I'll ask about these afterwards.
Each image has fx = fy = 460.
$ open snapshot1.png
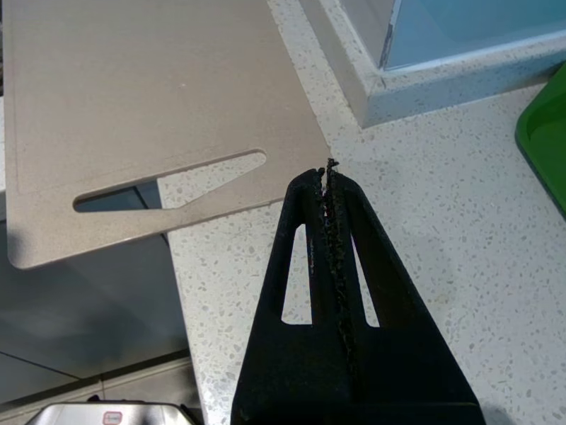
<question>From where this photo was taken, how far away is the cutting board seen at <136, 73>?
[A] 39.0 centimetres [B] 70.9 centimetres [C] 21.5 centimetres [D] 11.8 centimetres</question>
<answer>[A] 39.0 centimetres</answer>
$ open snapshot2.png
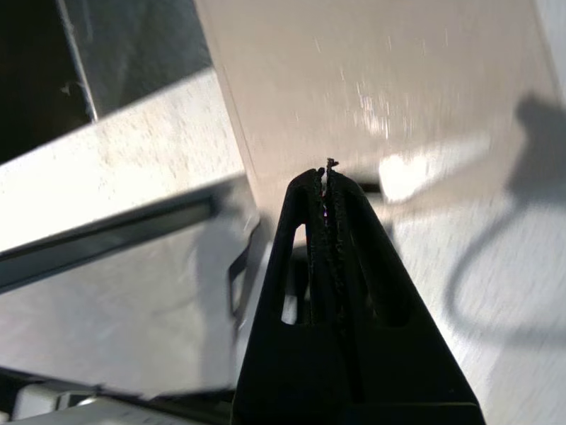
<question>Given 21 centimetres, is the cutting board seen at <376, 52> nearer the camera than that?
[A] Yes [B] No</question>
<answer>[B] No</answer>
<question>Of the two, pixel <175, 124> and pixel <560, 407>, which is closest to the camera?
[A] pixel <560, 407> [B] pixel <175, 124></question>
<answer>[A] pixel <560, 407></answer>
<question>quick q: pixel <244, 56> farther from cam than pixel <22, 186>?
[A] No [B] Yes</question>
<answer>[A] No</answer>
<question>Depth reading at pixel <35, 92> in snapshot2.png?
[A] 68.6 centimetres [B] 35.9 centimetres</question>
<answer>[A] 68.6 centimetres</answer>
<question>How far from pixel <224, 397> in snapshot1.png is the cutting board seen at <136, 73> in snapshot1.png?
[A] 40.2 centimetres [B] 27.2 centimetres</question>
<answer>[B] 27.2 centimetres</answer>
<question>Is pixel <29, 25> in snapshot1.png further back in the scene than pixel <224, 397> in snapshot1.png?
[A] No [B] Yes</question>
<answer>[B] Yes</answer>
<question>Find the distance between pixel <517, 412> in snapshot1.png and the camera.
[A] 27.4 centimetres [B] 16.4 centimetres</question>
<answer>[A] 27.4 centimetres</answer>
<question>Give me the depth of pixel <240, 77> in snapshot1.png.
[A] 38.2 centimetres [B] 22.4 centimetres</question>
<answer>[A] 38.2 centimetres</answer>
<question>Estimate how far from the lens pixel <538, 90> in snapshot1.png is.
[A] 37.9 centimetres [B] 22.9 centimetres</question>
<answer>[A] 37.9 centimetres</answer>
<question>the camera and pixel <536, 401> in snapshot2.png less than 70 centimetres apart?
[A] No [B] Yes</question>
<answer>[B] Yes</answer>
